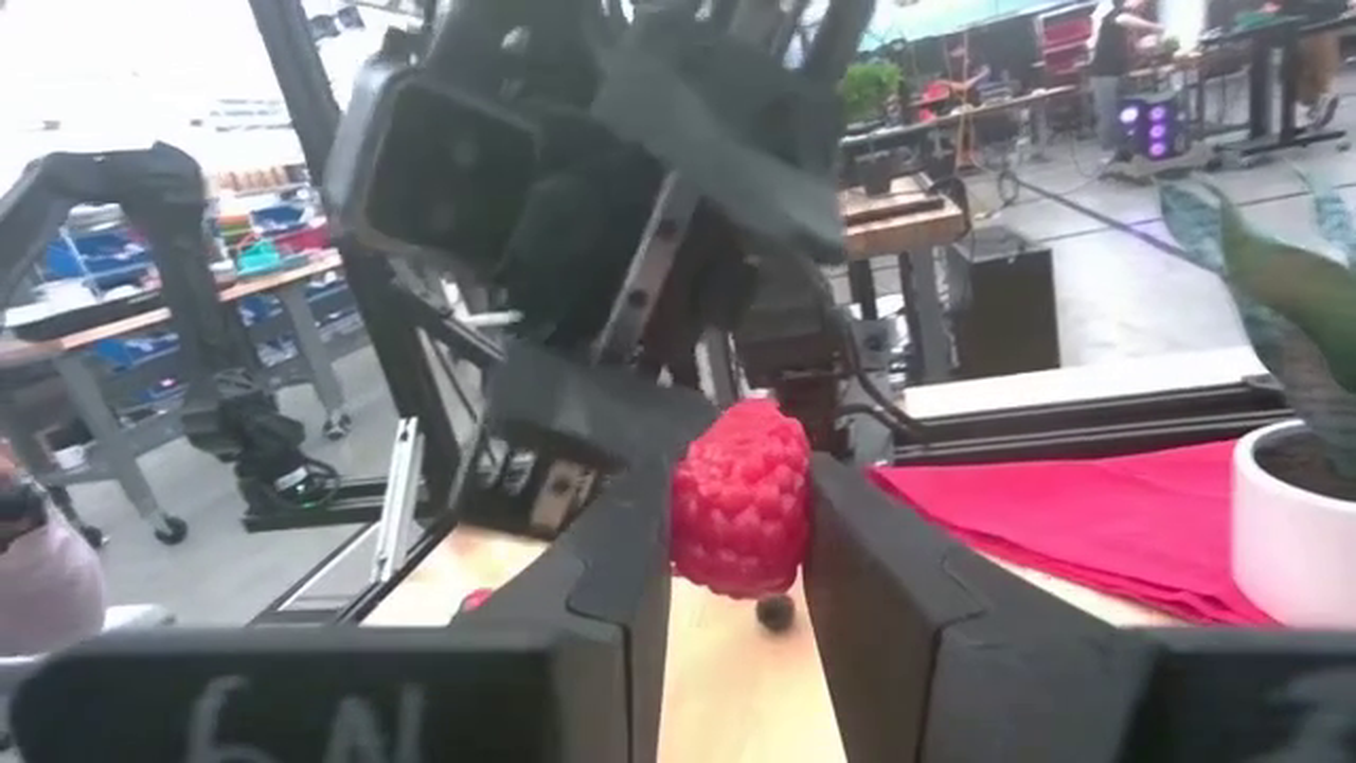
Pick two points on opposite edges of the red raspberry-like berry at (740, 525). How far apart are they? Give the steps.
Physical span ~ 2.9 cm
Edges: (740, 403), (740, 596)
Span in the image = 596 - 403 = 193 px
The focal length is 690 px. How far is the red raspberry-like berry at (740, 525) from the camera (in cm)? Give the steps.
Distance from the camera = focal length * physical span / span in the image = 690 * 2.9 / 193 = 10.4 cm
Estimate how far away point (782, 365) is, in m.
0.529
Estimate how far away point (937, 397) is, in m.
0.648
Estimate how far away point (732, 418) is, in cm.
10.6
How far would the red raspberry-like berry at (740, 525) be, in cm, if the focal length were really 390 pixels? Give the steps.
Distance from the camera = focal length * physical span / span in the image = 390 * 2.9 / 193 = 5.9 cm
